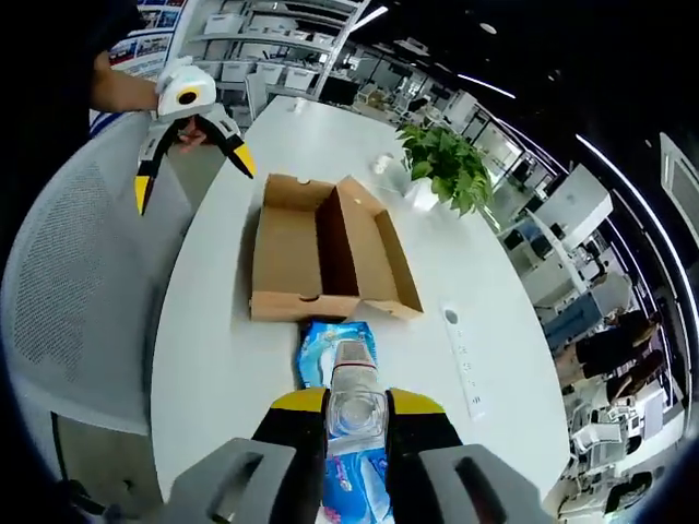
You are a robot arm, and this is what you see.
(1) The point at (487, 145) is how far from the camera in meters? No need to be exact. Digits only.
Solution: 4.6
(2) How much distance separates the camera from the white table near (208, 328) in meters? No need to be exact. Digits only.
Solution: 0.3
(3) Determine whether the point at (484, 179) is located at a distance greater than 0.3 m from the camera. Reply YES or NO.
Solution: YES
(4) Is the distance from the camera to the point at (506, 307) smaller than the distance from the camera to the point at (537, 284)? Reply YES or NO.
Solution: YES
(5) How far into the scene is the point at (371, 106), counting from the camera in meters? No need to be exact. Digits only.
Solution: 4.1
